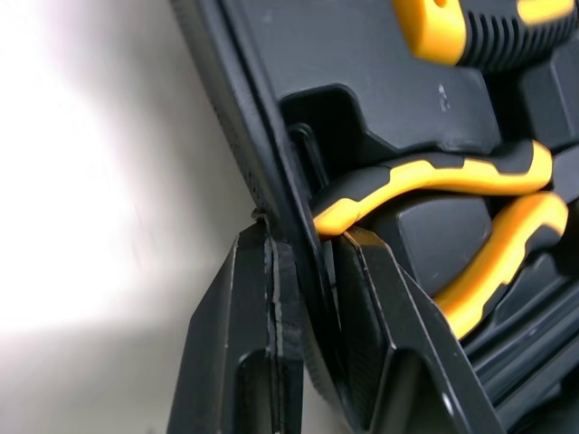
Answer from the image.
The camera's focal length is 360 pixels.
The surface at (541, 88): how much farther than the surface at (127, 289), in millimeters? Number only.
37
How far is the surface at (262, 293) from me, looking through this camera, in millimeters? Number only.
63
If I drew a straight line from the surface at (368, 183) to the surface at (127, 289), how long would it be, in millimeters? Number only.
69
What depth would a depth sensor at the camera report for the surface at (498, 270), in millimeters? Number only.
108
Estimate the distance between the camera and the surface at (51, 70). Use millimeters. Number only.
97
